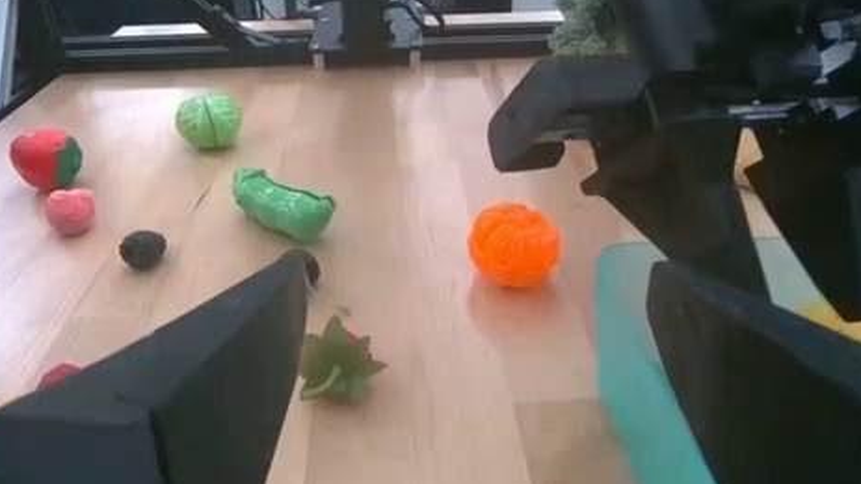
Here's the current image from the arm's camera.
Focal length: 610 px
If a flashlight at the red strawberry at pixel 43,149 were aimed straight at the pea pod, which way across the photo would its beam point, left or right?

right

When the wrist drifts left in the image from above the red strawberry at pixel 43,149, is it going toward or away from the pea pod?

away from

